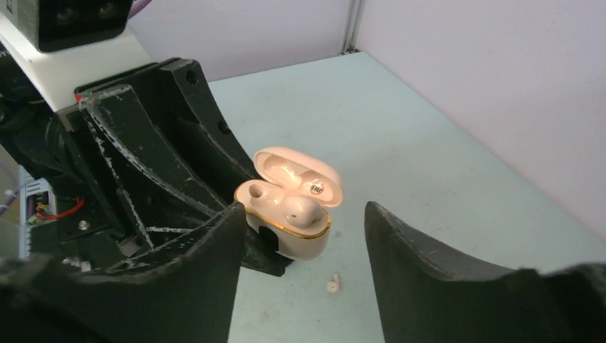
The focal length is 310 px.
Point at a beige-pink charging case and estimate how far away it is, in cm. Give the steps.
Location: (297, 174)
Endpoints: (243, 183), (331, 220)
Span in the image = √((331 - 243)² + (220 - 183)²) = 95 px
Physical span ≈ 5.0 cm
Distance = focal length × physical span / span in the image = 310 × 5.0 / 95 = 16.3 cm
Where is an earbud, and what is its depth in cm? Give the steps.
Location: (301, 209)
Endpoints: (294, 195), (310, 225)
Span in the image = √((310 - 294)² + (225 - 195)²) = 34 px
Physical span ≈ 1.6 cm
Distance = focal length × physical span / span in the image = 310 × 1.6 / 34 = 14.6 cm
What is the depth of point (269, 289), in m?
0.436
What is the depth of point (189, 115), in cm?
16.9
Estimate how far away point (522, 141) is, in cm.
62.4
